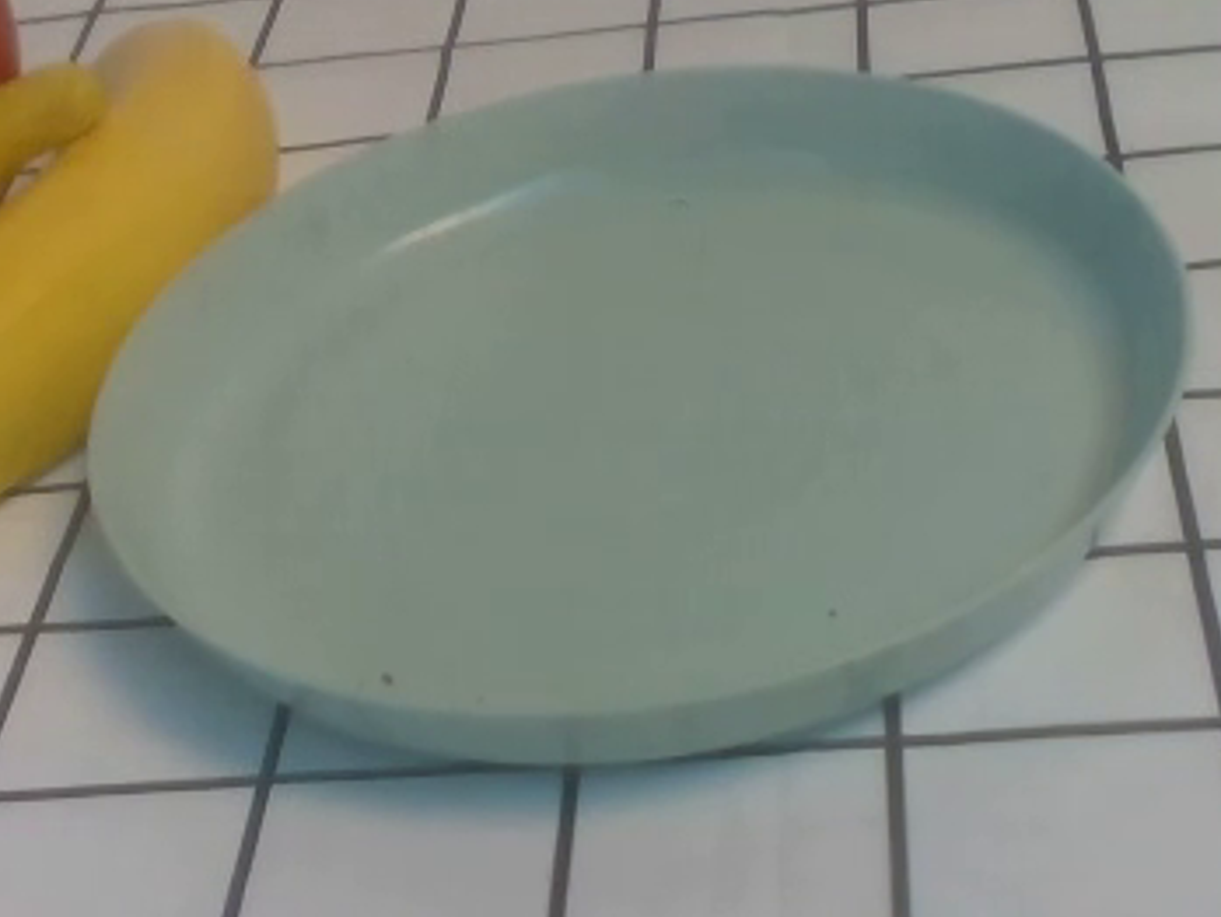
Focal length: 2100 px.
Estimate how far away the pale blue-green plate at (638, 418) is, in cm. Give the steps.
Physical size ≈ 18.3 cm
Edge pixels: (100, 508), (1183, 328)
Size in the image = √((1183 − 100)² + (508 − 328)²) = 1098 px
Depth = focal length × physical size / size in the image = 2100 × 18.3 / 1098 = 35.0 cm
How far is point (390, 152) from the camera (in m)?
0.42
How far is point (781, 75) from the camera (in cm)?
42.3
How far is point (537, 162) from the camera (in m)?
0.43
